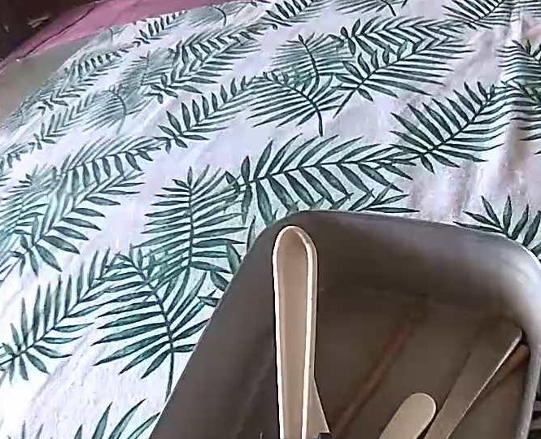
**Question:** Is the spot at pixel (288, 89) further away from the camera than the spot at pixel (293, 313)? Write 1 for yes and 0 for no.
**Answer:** 1

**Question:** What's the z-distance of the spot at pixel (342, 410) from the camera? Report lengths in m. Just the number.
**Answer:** 0.202

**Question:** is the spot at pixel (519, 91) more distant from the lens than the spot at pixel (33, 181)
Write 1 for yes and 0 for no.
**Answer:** 0

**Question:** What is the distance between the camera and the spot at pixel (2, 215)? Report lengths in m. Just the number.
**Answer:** 0.429

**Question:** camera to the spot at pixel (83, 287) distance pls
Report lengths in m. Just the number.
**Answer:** 0.314

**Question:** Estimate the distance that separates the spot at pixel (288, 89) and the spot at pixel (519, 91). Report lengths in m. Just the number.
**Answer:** 0.183

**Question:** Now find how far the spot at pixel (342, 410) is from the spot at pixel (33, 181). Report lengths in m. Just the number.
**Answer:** 0.380

